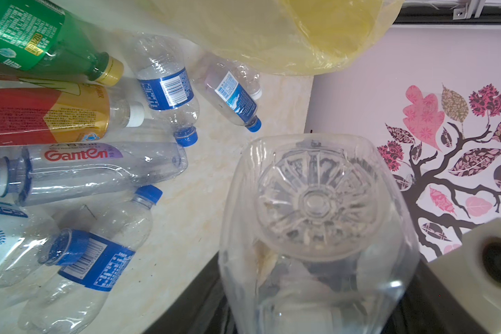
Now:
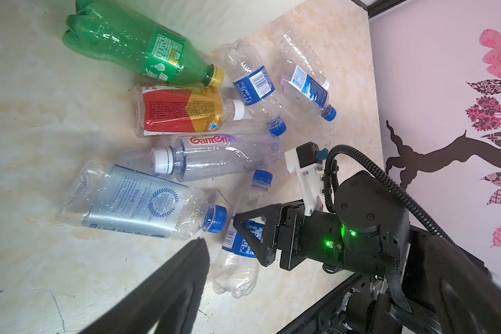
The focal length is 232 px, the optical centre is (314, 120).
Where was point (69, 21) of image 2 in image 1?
out of view
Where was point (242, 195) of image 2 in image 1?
[117, 211]
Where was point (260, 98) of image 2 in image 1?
[171, 107]
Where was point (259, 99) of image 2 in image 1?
[168, 108]
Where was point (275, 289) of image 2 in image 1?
[141, 305]
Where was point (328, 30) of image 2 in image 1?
hidden
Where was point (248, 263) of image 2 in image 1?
[106, 297]
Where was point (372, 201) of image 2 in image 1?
moved
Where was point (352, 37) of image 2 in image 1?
hidden
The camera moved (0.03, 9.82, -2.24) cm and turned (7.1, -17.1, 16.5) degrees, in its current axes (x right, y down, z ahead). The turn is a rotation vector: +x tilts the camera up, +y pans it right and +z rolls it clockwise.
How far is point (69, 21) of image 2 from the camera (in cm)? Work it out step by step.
Same point in image 1: out of view, so can't triangulate
Depth ≈ 22.6 cm
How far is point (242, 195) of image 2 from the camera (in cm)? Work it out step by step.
Same point in image 1: (117, 211)
Lens distortion: small, but non-square pixels can throw off triangulation
Depth ≈ 36.0 cm
